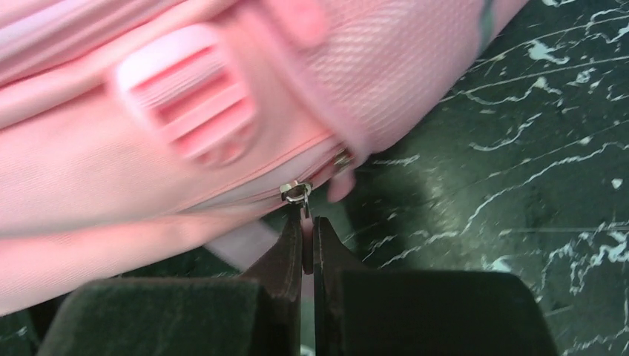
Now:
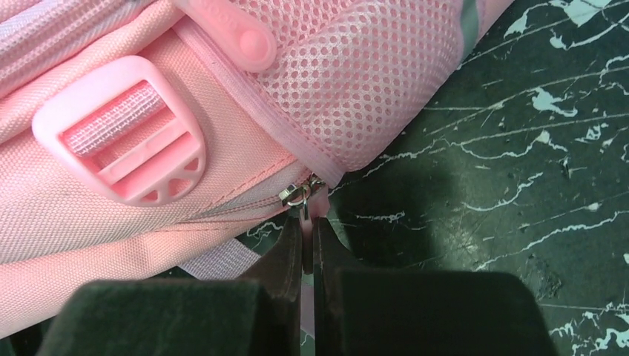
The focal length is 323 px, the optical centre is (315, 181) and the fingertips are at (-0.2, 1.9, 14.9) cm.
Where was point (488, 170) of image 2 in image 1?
[492, 114]
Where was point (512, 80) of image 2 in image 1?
[511, 34]
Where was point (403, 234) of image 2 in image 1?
[417, 176]
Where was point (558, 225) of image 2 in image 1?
[555, 158]
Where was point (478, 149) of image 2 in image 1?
[483, 96]
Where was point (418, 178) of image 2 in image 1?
[431, 125]
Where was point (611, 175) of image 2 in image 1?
[599, 112]
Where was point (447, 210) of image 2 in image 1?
[457, 151]
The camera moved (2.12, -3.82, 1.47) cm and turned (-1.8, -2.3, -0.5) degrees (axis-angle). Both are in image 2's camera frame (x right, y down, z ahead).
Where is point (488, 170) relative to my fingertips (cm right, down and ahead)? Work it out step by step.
Same point in image 1: (492, 114)
Lens distortion: small
Without the rotation = (492, 114) rotated by (1.8, 2.3, 0.5) degrees = (511, 103)
Parallax in y = 103 - 170 = -67 px
Pixels from centre = 103 - 181 = -78 px
Depth = (focal length × move down - pixels from centre × move ahead) / parallax = (323 × (-3.82) - (-78) × 1.47) / (-67) = (-1233.86 - (-114.66)) / (-67) = -1119.2 / (-67) = 16.7 cm
Right of the camera = (x - centre x) × depth / focal length = (488 - 315) × 16.7 / 323 = 8.9 cm
Down from the camera = (y - centre y) × depth / focal length = (170 - 181) × 16.7 / 323 = -0.6 cm
Offset = (right, down, depth) - fingertips = (8.9, -0.6, 16.7) - (-0.2, 1.9, 14.9) = (9.1, -2.5, 1.8) cm
Is that point where the fingertips would close? no
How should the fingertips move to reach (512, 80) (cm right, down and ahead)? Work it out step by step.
Same point in image 1: (511, 34)
Lens distortion: small
Without the rotation = (511, 34) rotated by (1.8, 2.3, 0.5) degrees = (534, 19)
Parallax in y = 19 - 80 = -61 px
Pixels from centre = 19 - 181 = -162 px
Depth = (focal length × move down - pixels from centre × move ahead) / parallax = (323 × (-3.82) - (-162) × 1.47) / (-61) = (-1233.86 - (-238.14)) / (-61) = -995.72 / (-61) = 16.3 cm
Right of the camera ≈ 10.1 cm
Down from the camera ≈ -5.2 cm
Offset = (right, down, depth) - fingertips = (10.1, -5.2, 16.3) - (-0.2, 1.9, 14.9) = (10.3, -7.1, 1.4) cm
Is that point where the fingertips would close? no
